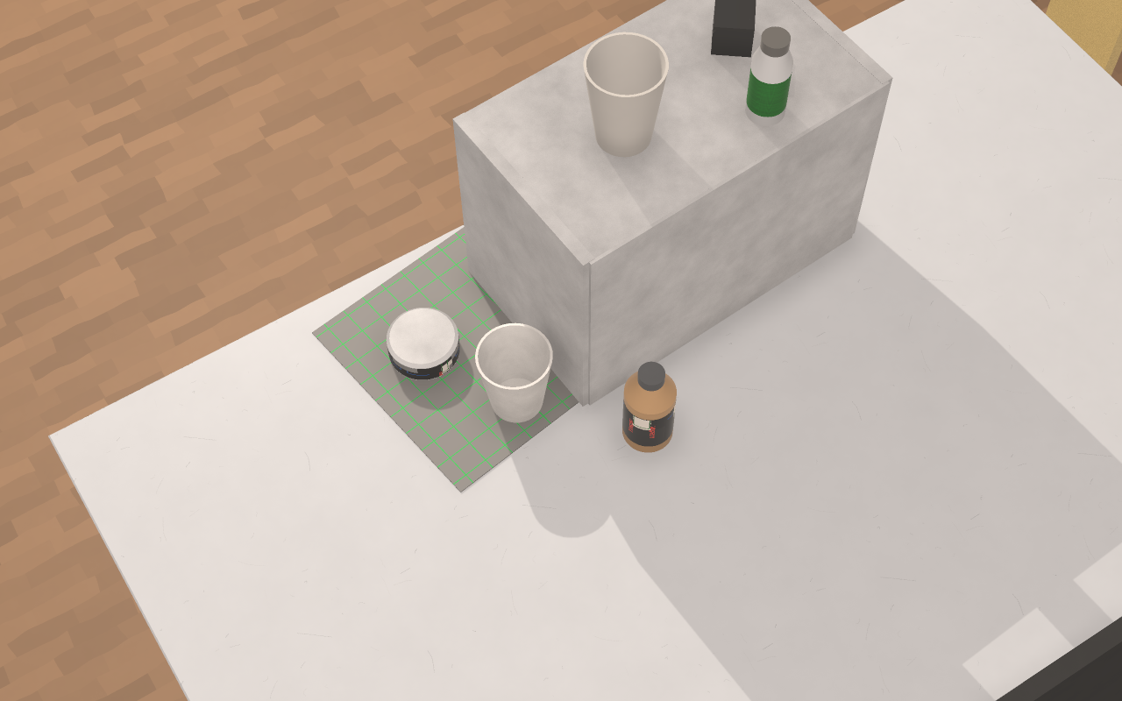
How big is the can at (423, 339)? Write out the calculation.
True size ≈ 8.8 cm
Edge pixels: (423, 308), (423, 379)
Size in the image = 379 - 308 = 71 px
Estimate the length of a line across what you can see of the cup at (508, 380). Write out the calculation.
True size ≈ 11.0 cm
Edge pixels: (500, 417), (521, 323)
Size in the image = √((521 - 500)² + (417 - 323)²) = 96 px
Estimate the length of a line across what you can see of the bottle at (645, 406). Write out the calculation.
True size ≈ 5.6 cm
Edge pixels: (624, 406), (674, 408)
Size in the image = √((674 - 624)² + (408 - 406)²) = 50 px
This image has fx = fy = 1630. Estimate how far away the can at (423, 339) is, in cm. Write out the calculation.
Distance = focal length × true size / size in the image = 1630 × 8.8 / 71 = 202.0 cm
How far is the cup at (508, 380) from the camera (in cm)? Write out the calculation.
Distance = focal length × true size / size in the image = 1630 × 11.0 / 96 = 186.8 cm
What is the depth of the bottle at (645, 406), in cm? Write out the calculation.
Distance = focal length × true size / size in the image = 1630 × 5.6 / 50 = 182.6 cm
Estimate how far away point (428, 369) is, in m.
1.897
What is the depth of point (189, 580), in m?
1.794
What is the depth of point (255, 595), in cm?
178.4
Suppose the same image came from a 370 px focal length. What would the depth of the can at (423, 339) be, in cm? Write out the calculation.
Distance = focal length × true size / size in the image = 370 × 8.8 / 71 = 45.9 cm
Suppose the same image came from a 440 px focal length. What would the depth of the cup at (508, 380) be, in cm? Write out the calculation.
Distance = focal length × true size / size in the image = 440 × 11.0 / 96 = 50.4 cm
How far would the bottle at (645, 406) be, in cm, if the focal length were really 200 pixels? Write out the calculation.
Distance = focal length × true size / size in the image = 200 × 5.6 / 50 = 22.4 cm
